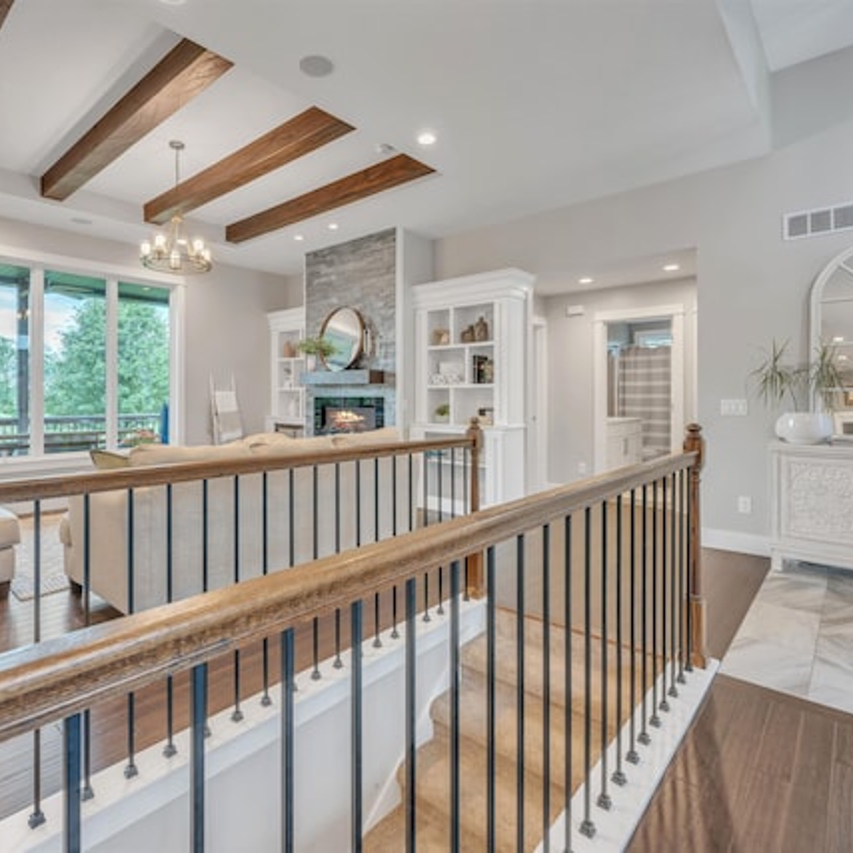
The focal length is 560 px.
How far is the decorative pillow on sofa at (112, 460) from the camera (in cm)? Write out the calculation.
Edge pixels: (89, 458), (130, 458)
Real size ≈ 22.0 cm
Size in pixels = 130 - 89 = 41 px
Depth = focal length · real size / size in pixels = 560 · 22.0 / 41 = 300.5 cm
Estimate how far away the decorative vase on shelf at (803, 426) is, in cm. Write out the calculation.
Edge pixels: (773, 428), (833, 428)
Real size ≈ 37.0 cm
Size in pixels = 833 - 773 = 60 px
Depth = focal length · real size / size in pixels = 560 · 37.0 / 60 = 345.3 cm
